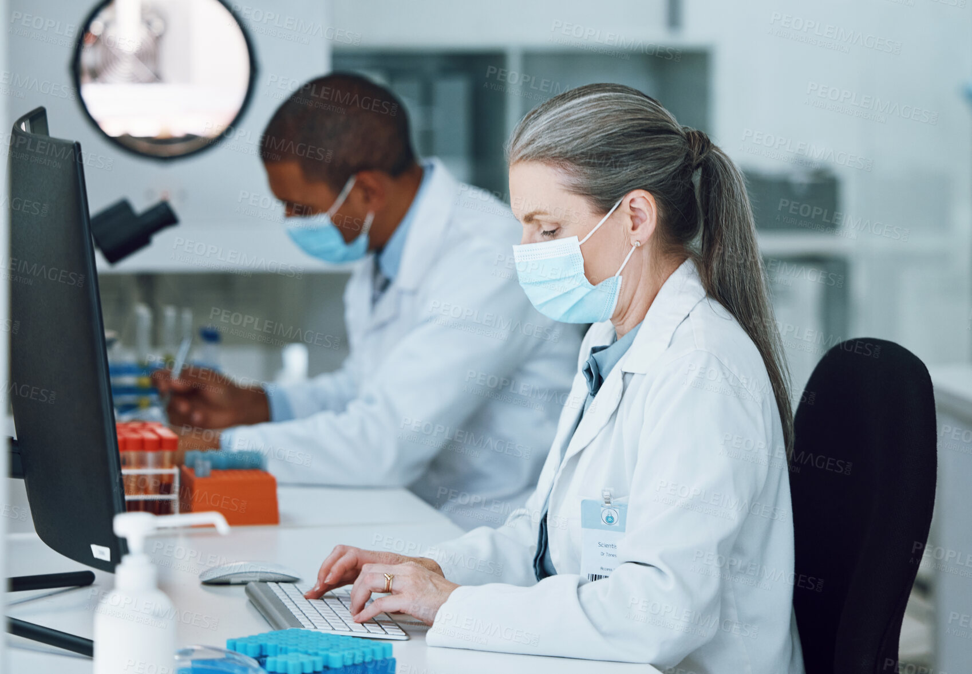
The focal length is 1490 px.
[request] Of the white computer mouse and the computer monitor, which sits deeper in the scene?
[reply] the white computer mouse
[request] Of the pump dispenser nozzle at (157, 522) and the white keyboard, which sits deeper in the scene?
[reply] the white keyboard
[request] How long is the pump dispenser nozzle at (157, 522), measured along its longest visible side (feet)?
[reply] about 0.2 ft
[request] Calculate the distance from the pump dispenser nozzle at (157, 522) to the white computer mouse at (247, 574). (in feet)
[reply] about 1.5 ft
